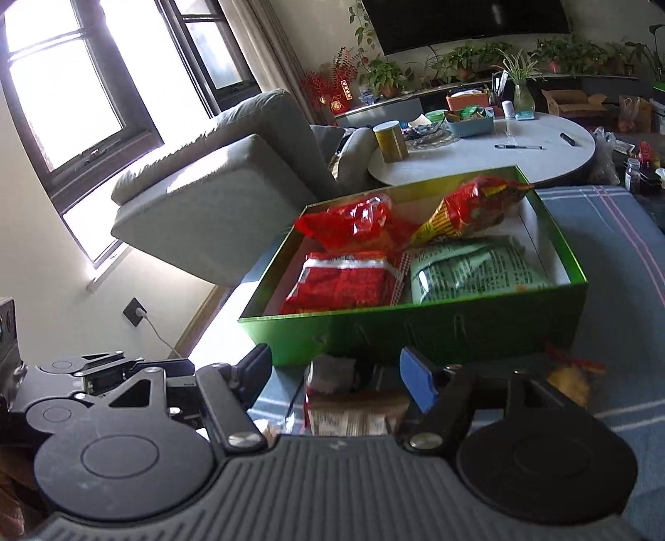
**I'm wondering how far pixel (131, 63) is from pixel (362, 386). (Unit: meters)**
1.740 metres

**Estimate how far from the lens the grey sofa located at (233, 183) is. (Unit: meters)
Not visible? Then just say unknown.**
0.504 metres

**What's the camera's distance to pixel (409, 517) in meters?**
0.036 metres

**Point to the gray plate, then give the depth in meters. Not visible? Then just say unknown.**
unknown

